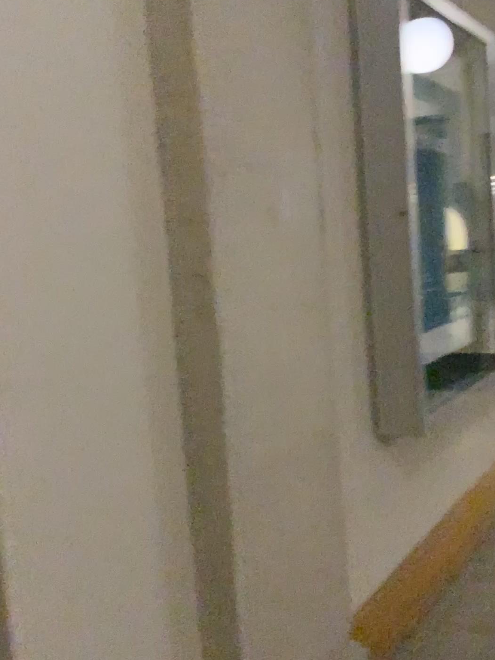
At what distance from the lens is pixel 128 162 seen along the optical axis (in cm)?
154

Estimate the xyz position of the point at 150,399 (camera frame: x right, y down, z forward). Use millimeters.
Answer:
(-204, 146, 1590)

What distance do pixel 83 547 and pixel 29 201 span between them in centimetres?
64

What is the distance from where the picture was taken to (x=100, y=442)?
146 centimetres

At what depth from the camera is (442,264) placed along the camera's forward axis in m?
3.17

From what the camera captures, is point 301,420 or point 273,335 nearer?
point 273,335

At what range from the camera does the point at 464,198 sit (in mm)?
3331

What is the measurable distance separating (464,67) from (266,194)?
75.8 inches

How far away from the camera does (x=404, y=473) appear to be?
9.75 feet

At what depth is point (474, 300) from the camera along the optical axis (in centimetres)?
343

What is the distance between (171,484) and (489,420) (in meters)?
3.00

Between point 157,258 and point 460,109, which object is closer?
point 157,258

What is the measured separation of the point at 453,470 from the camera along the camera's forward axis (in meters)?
3.58

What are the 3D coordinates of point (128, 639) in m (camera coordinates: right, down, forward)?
(-0.24, 0.62, 1.53)

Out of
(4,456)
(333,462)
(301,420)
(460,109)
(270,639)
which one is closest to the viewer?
(4,456)

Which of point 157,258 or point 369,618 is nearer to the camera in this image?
point 157,258

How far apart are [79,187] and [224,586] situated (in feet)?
2.96

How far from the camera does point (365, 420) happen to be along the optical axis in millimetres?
2618

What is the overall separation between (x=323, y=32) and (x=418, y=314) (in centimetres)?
119

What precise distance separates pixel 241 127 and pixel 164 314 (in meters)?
0.47

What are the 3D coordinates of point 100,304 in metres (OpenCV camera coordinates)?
(-0.29, -0.05, 1.47)

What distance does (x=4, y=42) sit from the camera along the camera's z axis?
4.14ft

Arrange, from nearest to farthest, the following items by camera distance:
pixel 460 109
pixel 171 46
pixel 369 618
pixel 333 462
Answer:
1. pixel 171 46
2. pixel 333 462
3. pixel 369 618
4. pixel 460 109
